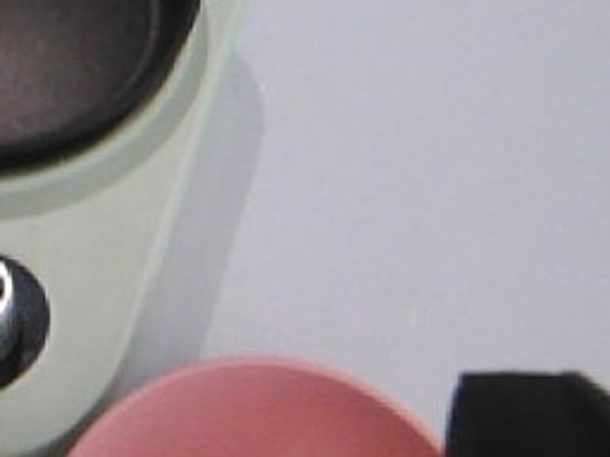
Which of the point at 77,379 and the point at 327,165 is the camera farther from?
point at 327,165
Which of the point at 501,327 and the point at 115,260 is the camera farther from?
point at 501,327
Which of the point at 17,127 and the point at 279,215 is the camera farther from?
point at 279,215
